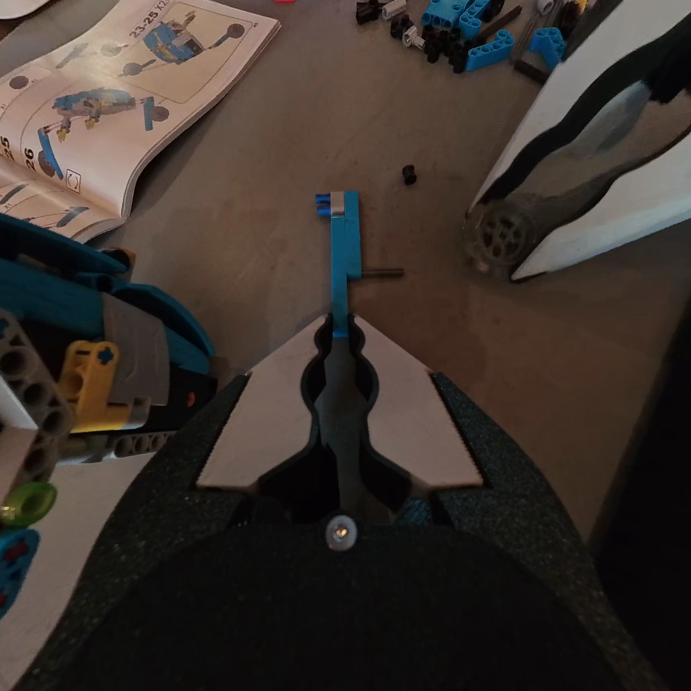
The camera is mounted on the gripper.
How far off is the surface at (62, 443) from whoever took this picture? It's 6.8 cm away.
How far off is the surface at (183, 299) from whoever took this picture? It's 16.5 cm away.
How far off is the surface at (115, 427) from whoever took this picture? It's 8.3 cm away.
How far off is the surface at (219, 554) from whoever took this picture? It's 4.9 cm away.
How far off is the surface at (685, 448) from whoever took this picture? It's 11.9 cm away.
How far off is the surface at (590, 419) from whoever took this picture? It's 13.7 cm away.
